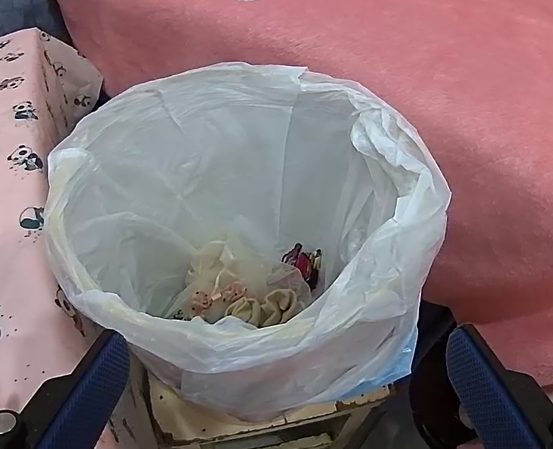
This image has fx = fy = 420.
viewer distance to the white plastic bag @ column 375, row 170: 30.0 centimeters
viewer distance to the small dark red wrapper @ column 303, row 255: 44.9 centimeters
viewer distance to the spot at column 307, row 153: 37.0 centimeters
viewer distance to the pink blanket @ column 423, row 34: 36.5 centimeters
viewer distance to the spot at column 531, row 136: 26.5 centimeters
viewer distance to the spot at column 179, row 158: 37.3 centimeters
